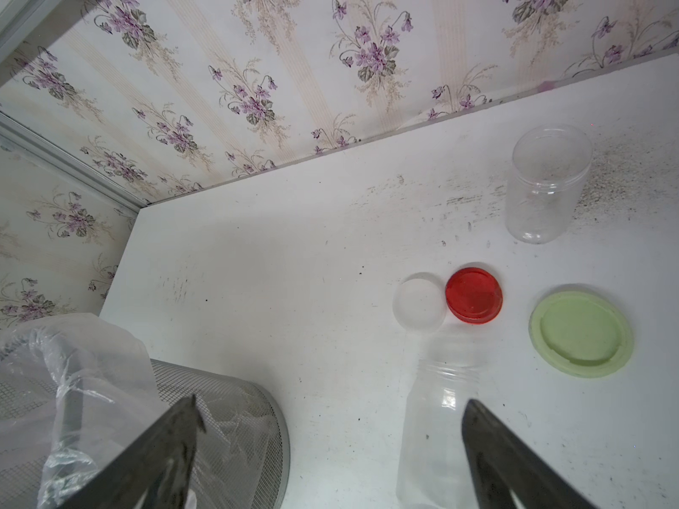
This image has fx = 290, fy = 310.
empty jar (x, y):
(440, 423)
